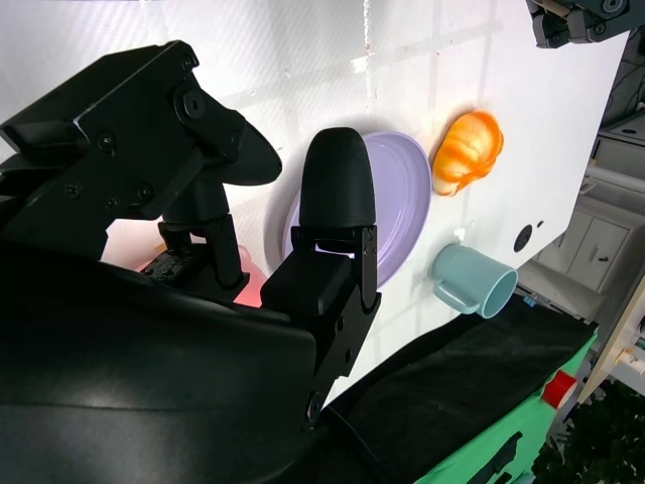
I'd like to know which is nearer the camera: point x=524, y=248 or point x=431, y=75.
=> point x=431, y=75
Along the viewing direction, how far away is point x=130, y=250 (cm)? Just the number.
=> 29.7
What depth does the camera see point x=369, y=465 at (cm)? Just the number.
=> 78.8
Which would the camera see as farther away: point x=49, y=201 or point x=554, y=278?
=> point x=554, y=278
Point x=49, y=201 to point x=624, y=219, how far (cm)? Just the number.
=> 238.8
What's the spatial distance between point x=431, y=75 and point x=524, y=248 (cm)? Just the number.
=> 50.6
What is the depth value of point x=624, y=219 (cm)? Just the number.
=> 191.6
